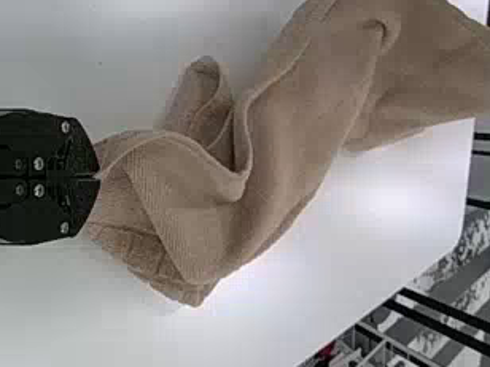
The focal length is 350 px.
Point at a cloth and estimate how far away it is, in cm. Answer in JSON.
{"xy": [384, 67], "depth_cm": 35.8}
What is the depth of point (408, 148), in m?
0.531
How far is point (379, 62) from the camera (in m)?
0.354
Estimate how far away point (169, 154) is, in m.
0.237
